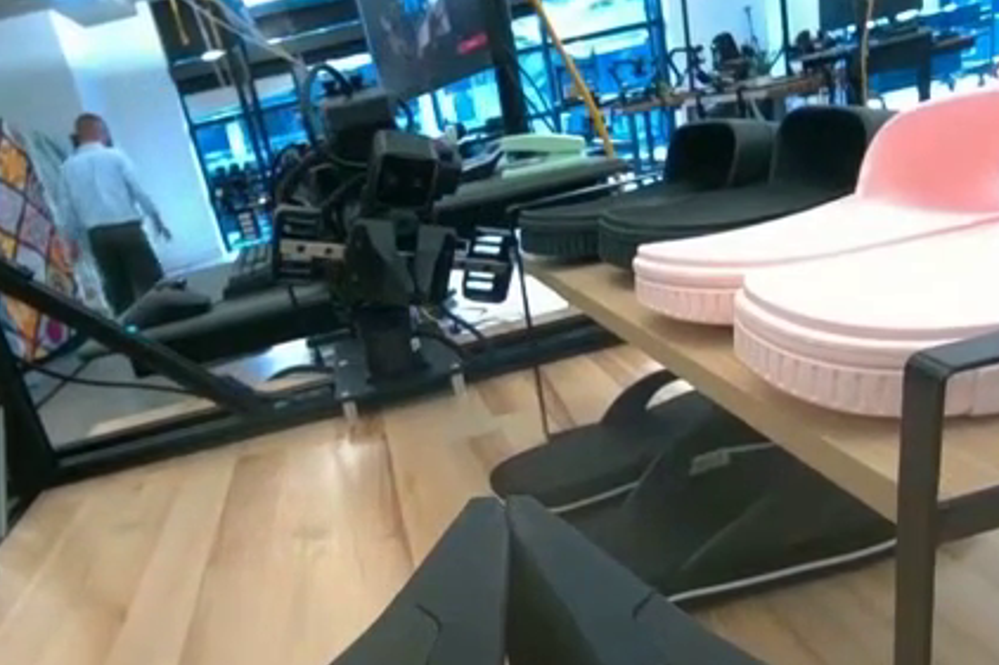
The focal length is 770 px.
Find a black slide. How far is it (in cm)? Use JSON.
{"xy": [718, 147], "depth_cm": 47.1}
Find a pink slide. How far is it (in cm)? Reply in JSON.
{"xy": [941, 185], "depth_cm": 32.4}
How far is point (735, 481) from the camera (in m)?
0.434
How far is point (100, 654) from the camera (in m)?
0.453
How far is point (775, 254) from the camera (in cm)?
28.6
